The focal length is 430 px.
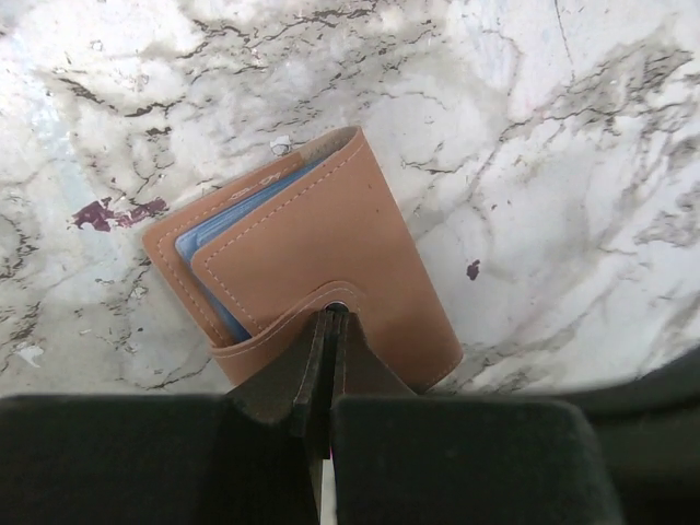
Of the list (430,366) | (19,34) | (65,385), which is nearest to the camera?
(19,34)

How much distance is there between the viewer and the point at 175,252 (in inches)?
5.08

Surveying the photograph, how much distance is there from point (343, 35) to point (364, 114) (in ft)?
0.081

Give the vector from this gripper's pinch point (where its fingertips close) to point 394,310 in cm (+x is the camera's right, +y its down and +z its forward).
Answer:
(2.2, -0.3, 0.9)

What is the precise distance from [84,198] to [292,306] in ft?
0.223

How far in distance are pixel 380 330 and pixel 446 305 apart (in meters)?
0.041

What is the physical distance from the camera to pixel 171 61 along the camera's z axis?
0.118 metres

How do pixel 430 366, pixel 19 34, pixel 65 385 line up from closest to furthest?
pixel 19 34, pixel 65 385, pixel 430 366

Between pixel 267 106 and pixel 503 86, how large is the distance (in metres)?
0.092

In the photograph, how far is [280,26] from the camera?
126 mm

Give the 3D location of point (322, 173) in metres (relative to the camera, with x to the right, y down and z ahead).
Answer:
(-0.010, -0.029, 0.133)

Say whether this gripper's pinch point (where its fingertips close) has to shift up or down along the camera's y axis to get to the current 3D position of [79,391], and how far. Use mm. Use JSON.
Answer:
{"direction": "down", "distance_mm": 20}

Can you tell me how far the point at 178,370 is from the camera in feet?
0.478

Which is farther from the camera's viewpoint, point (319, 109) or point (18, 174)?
point (319, 109)

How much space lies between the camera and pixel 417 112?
0.152 m

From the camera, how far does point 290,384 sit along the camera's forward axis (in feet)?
0.276

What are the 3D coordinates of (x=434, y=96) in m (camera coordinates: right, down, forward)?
(0.029, -0.061, 0.153)

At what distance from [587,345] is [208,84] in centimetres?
22.4

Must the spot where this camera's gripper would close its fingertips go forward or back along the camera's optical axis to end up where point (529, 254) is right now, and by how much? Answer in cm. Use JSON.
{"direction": "forward", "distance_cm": 4.6}

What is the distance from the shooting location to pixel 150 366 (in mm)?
141

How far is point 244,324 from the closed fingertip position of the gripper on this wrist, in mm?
31

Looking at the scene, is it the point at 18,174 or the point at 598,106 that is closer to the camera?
the point at 18,174

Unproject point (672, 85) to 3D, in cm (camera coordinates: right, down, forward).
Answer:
(14.9, -8.5, 19.9)

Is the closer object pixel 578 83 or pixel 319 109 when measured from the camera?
pixel 319 109

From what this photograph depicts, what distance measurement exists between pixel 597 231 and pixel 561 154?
49mm

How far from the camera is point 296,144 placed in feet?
0.455

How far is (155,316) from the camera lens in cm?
13.7
